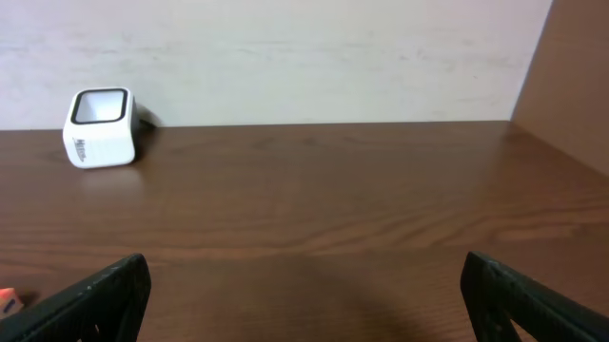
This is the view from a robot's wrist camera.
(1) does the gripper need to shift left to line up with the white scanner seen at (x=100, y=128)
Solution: Yep
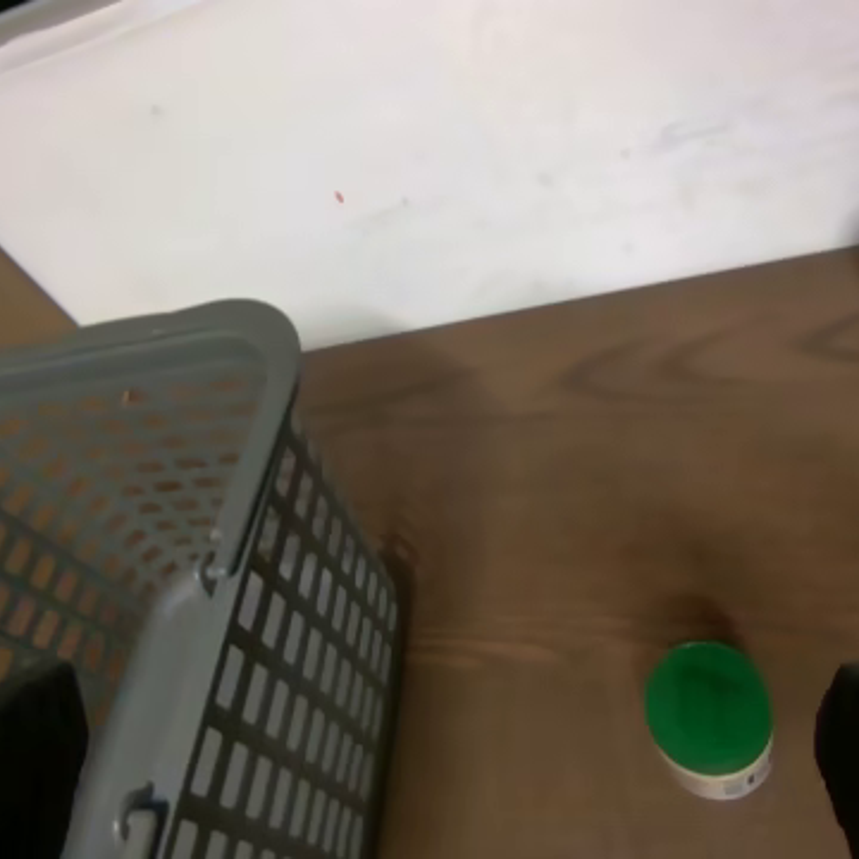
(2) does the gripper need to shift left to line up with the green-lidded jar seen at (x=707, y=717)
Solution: Nope
